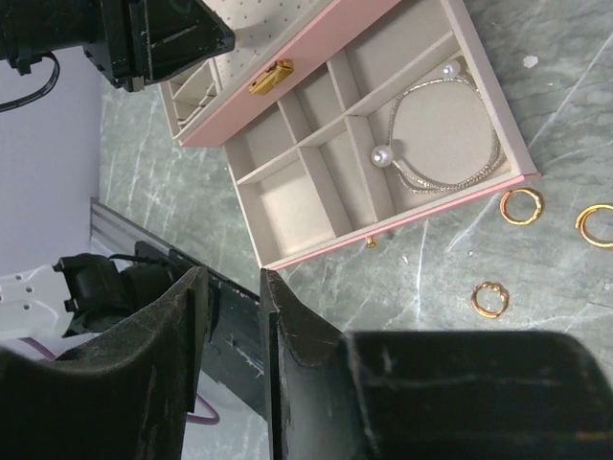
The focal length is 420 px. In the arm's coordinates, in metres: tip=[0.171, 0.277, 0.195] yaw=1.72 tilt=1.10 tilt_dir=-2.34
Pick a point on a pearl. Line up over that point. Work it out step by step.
Pearl: pixel (380, 153)
Going straight down, the gripper lands at: (461, 241)
Gap right in the image: about -0.047 m
Gap up in the image: about 0.058 m
Image right, in the arm's axes = (cos(yaw), sin(yaw)) = (cos(1.72), sin(1.72)) = (-0.149, 0.989)
Image up, in the arm's axes = (-sin(yaw), cos(yaw)) = (-0.989, -0.149)
Move = gap right * image right + gap up * image up = -0.047 * (-0.149, 0.989) + 0.058 * (-0.989, -0.149) = (-0.050, -0.055) m
New position = tip + move = (0.171, 0.277) + (-0.050, -0.055) = (0.121, 0.222) m
Length of the move = sqrt((-0.050)^2 + (-0.055)^2) = 0.074 m
Already lined up (within 0.02 m)? 0.074 >= 0.02, so no
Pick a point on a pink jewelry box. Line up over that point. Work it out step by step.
Pink jewelry box: pixel (367, 48)
Going straight down, the gripper lands at: (461, 241)
Gap right in the image: about -0.065 m
Gap up in the image: about 0.134 m
Image right, in the arm's axes = (cos(yaw), sin(yaw)) = (cos(1.72), sin(1.72)) = (-0.149, 0.989)
Image up, in the arm's axes = (-sin(yaw), cos(yaw)) = (-0.989, -0.149)
Move = gap right * image right + gap up * image up = -0.065 * (-0.149, 0.989) + 0.134 * (-0.989, -0.149) = (-0.123, -0.084) m
New position = tip + move = (0.171, 0.277) + (-0.123, -0.084) = (0.048, 0.193) m
Length of the move = sqrt((-0.123)^2 + (-0.084)^2) = 0.149 m
Already lined up (within 0.02 m)? 0.149 >= 0.02, so no
